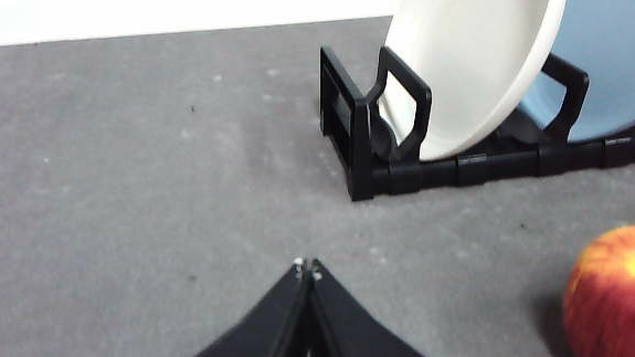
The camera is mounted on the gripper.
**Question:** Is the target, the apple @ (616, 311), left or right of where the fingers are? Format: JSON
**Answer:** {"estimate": "right"}

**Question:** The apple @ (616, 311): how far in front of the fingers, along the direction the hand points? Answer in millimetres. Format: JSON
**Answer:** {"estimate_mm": 65}

